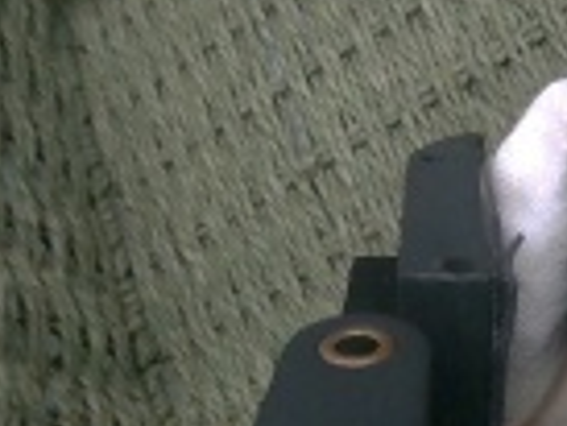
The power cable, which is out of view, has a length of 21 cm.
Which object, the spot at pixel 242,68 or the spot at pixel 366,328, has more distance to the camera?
The spot at pixel 242,68

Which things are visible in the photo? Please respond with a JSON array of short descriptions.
["green woven surface", "dark gripper part with a copper-coloured ring", "white object"]

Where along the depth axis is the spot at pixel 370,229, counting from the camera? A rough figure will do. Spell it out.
Twenty-two centimetres

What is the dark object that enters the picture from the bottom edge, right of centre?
Part of a gripper

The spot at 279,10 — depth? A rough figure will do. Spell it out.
Twenty-six centimetres

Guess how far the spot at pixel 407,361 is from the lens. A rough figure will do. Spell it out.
Seven centimetres

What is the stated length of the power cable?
The power cable is stated to be 21 cm long.

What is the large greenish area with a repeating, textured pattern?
A woven surface

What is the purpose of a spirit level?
A spirit level is used to check whether a surface is horizontal or vertical.

